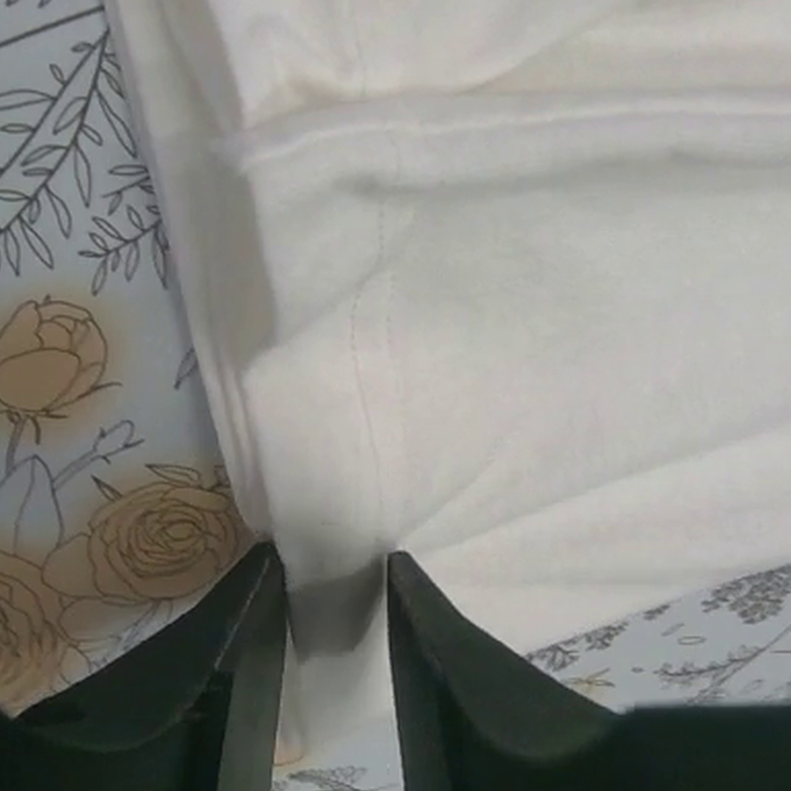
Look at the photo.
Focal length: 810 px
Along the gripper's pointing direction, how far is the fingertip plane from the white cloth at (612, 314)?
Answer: Approx. 1.3 inches.
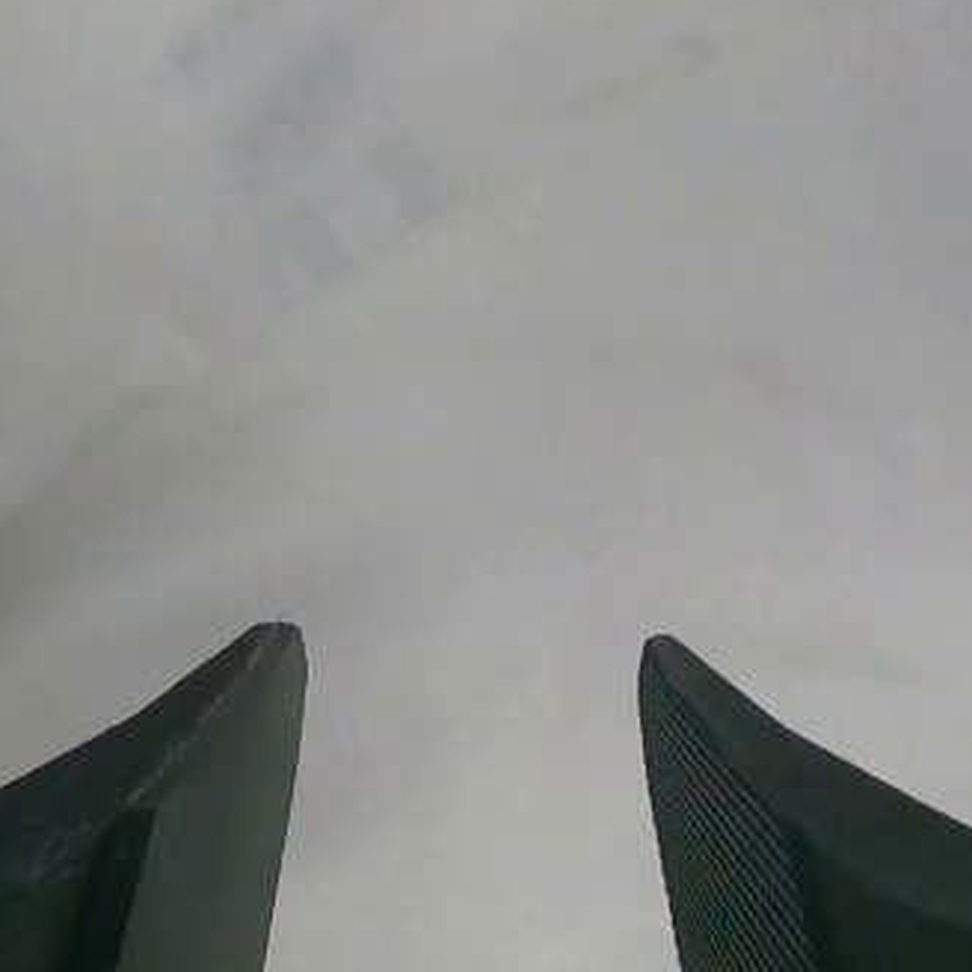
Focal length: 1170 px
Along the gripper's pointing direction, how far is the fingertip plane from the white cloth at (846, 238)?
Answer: Approx. 4.6 inches.
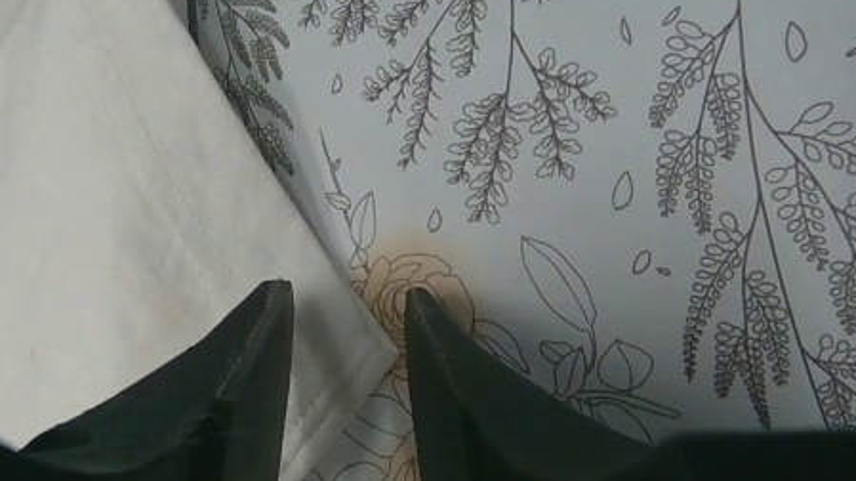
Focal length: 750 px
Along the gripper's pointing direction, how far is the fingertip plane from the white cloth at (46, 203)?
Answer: Approx. 1.3 inches.
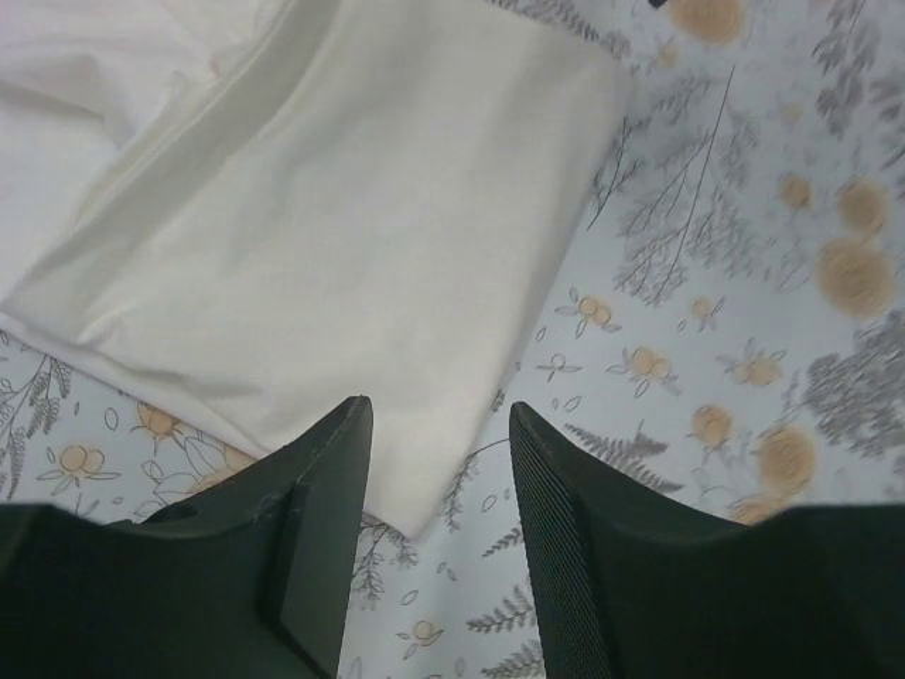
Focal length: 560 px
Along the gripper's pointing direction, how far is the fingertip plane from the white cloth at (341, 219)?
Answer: Approx. 5.3 inches.
